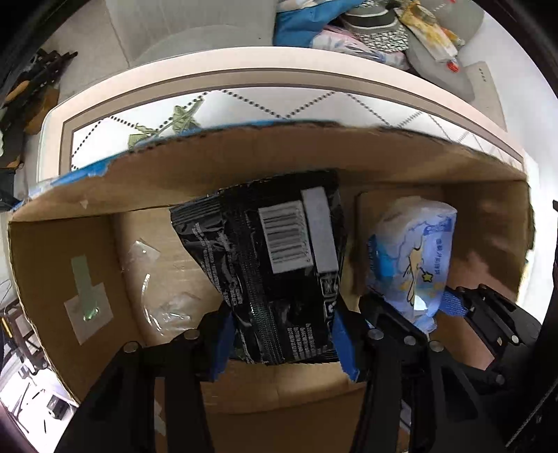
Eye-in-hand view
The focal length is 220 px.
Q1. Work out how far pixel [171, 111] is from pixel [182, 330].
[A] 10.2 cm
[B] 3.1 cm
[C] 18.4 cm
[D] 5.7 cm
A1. [C]

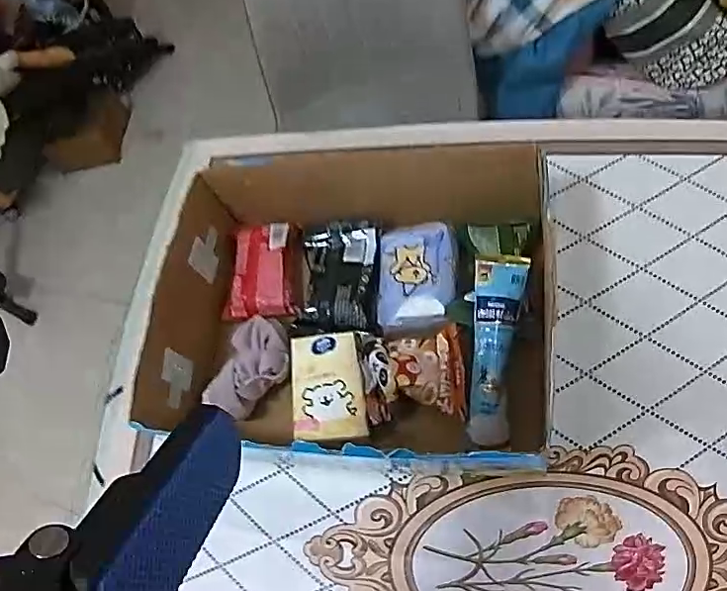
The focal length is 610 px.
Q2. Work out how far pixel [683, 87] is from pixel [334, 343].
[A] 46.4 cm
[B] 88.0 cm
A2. [B]

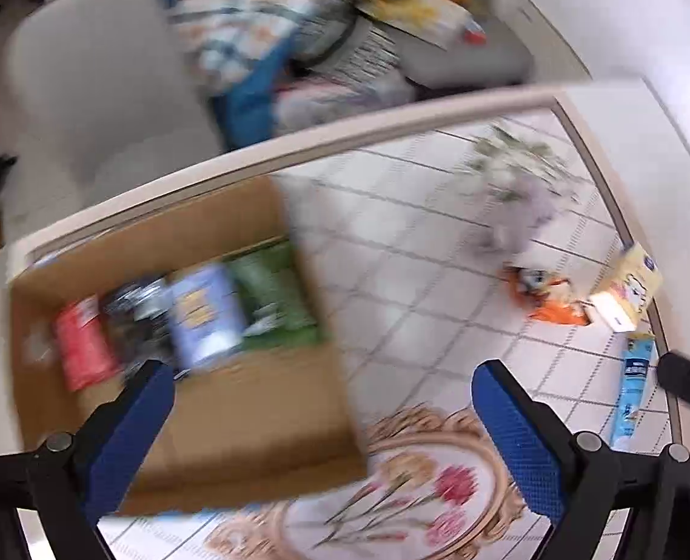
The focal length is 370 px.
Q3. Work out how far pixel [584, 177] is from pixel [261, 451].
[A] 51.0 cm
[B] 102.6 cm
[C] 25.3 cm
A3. [A]

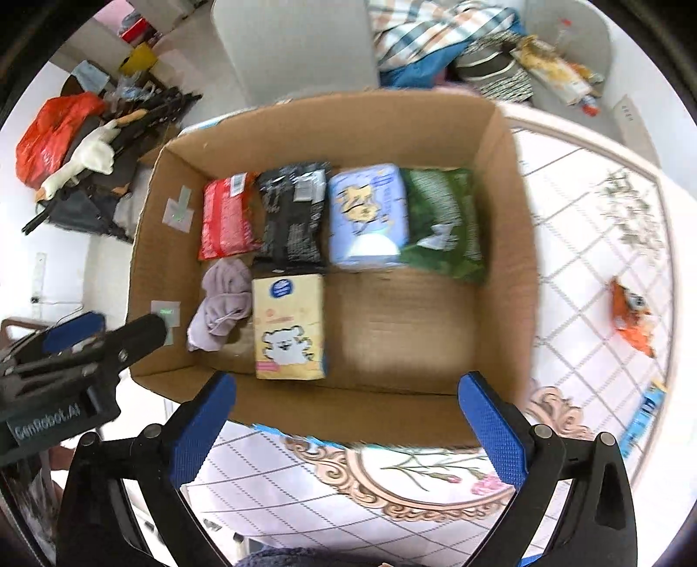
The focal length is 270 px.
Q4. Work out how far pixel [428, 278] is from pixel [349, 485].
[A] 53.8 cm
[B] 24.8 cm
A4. [B]

